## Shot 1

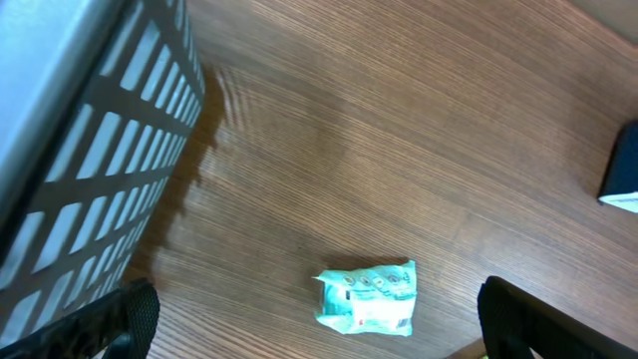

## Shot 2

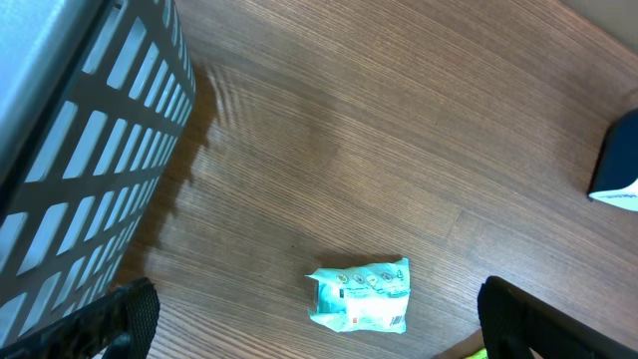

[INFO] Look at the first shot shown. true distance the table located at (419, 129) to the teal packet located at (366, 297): 7.4 inches
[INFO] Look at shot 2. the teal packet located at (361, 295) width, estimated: 2.4 inches
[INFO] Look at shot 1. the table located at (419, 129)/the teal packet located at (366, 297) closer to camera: The teal packet
